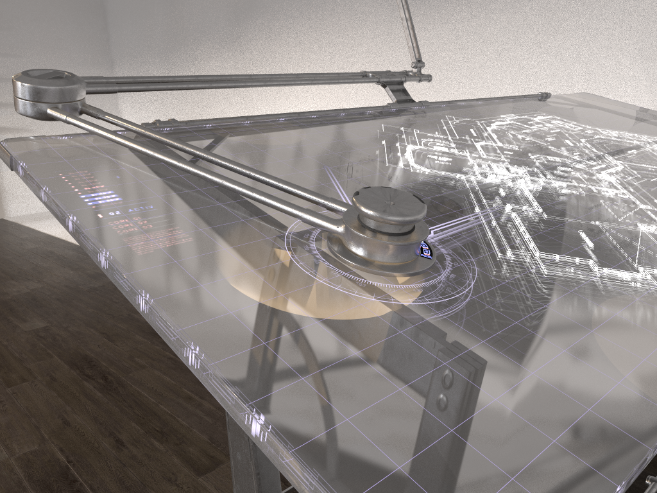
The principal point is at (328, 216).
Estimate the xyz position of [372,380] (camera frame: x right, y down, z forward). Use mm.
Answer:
(38, 143, 495)

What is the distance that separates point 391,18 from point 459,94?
0.74 m

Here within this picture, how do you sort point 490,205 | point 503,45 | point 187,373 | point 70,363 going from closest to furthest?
point 490,205 < point 187,373 < point 70,363 < point 503,45

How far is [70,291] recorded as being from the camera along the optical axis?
334 centimetres

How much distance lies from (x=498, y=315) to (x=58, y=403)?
1.82 metres

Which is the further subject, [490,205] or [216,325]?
[490,205]

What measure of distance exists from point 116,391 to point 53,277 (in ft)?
6.50

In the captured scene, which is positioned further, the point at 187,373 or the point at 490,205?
the point at 187,373

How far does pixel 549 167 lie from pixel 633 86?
1.96 metres

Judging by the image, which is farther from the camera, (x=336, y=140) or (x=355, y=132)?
(x=355, y=132)

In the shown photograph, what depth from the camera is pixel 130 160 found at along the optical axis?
0.89 metres

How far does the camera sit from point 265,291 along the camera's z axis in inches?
23.7

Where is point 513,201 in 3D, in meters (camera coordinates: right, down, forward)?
(0.31, -0.03, 0.96)

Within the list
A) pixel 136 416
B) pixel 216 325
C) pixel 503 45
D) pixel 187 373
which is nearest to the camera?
pixel 216 325

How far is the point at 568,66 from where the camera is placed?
2983mm

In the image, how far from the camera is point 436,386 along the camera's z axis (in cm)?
50

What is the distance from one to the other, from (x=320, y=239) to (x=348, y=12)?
367 cm

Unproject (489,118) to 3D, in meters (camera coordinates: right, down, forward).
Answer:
(0.43, -0.27, 1.54)

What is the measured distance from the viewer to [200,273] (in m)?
0.62

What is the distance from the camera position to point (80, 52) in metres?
7.02

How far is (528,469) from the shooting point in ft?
1.40

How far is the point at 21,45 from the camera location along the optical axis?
259 inches

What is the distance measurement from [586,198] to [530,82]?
2336 millimetres
